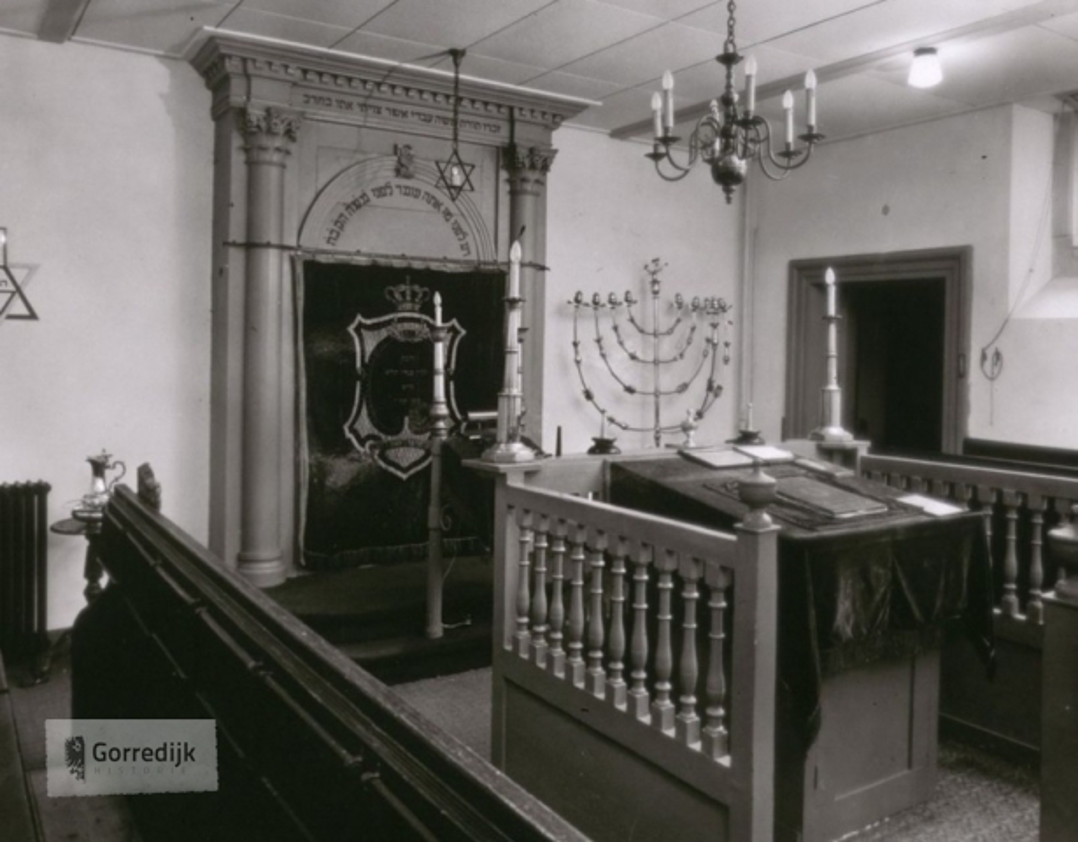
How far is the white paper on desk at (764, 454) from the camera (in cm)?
352.5
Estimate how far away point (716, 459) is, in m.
3.57
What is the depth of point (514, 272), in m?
3.13
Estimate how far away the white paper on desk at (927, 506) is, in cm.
314.1
